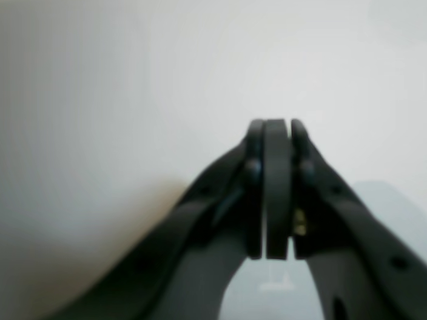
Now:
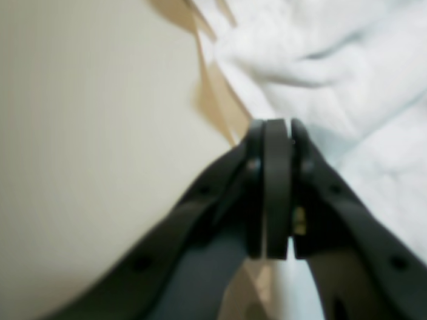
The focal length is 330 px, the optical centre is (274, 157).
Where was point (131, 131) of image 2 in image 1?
[404, 56]
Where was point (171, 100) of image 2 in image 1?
out of view
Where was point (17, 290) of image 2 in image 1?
hidden
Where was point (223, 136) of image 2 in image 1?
out of view
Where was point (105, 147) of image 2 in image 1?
[371, 65]
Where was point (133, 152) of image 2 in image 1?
[401, 75]
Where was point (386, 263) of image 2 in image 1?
on the gripper
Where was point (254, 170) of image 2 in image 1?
on the gripper
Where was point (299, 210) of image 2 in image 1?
on the gripper
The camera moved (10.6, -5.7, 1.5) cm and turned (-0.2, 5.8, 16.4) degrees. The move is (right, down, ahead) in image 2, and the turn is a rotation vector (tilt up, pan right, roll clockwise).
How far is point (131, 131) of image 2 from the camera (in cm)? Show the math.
In image 1: (404, 56)
Lens distortion: small
With the camera's turn undone = (404, 56) rotated by (0.2, -5.8, -16.4) degrees = (335, 31)
Shift in x = 335 - 131 = 204 px
Pixels from centre = 335 - 274 = 61 px
Depth = (focal length * move right - pixels from centre * move ahead) / shift = (330 * 10.6 - 61 * 1.5) / 204 = (3498 - 91.5) / 204 = 3406.5 / 204 = 16.7 cm
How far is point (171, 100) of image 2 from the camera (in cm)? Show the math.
In image 1: out of view, so can't triangulate
Estimated depth ~ 16.1 cm
